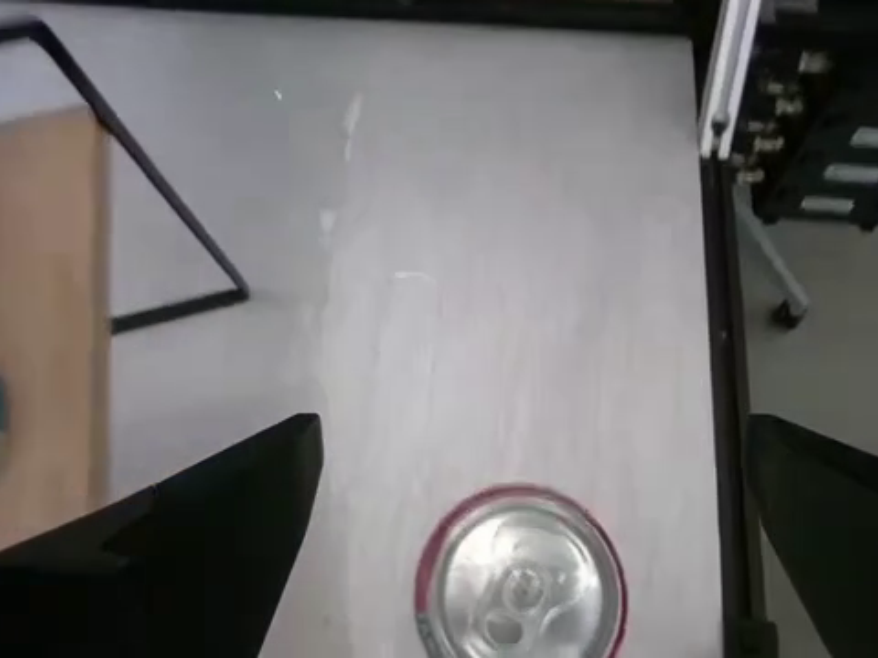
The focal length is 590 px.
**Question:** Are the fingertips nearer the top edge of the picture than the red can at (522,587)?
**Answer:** yes

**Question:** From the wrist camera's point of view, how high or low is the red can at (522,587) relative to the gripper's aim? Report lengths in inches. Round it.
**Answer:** down: 3

